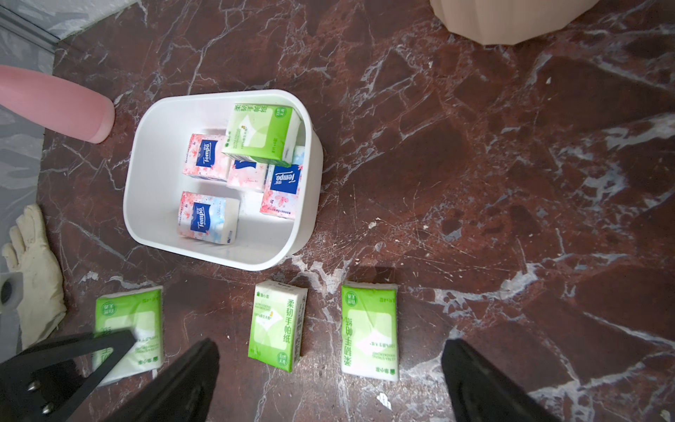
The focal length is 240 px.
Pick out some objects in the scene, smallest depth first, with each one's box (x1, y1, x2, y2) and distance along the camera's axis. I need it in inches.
green tissue pack: [341, 282, 399, 381], 8.3 in
green tissue pack: [221, 104, 301, 167], 9.3 in
green tissue pack: [248, 280, 308, 372], 9.6 in
pink tissue pack: [260, 146, 304, 220], 10.0 in
pink tissue pack: [227, 160, 268, 192], 10.6 in
pink tissue pack: [178, 192, 240, 245], 11.2 in
pink tissue pack: [183, 134, 232, 182], 11.7 in
white plastic bin: [123, 90, 323, 271], 12.5 in

